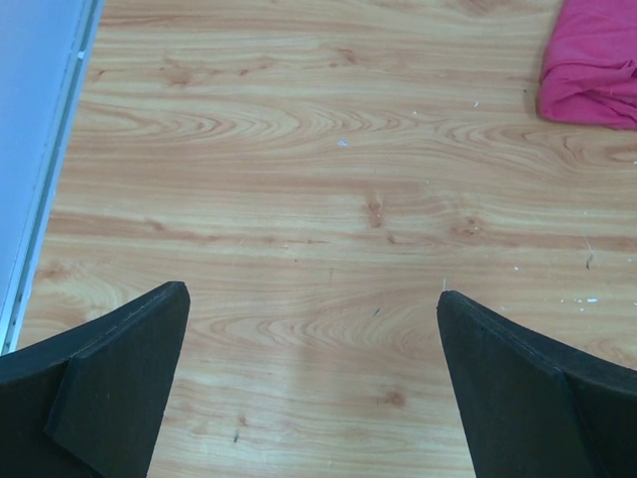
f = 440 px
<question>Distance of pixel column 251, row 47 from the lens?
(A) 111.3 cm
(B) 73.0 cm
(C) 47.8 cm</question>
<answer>(C)</answer>
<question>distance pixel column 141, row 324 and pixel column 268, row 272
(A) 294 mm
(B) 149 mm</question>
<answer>(A)</answer>
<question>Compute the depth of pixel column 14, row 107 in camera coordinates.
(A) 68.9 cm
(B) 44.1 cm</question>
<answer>(B)</answer>
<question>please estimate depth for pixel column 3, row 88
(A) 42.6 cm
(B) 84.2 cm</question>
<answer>(A)</answer>
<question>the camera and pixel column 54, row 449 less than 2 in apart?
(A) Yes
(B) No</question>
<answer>(B)</answer>
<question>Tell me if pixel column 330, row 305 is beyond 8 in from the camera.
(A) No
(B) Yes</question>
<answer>(B)</answer>
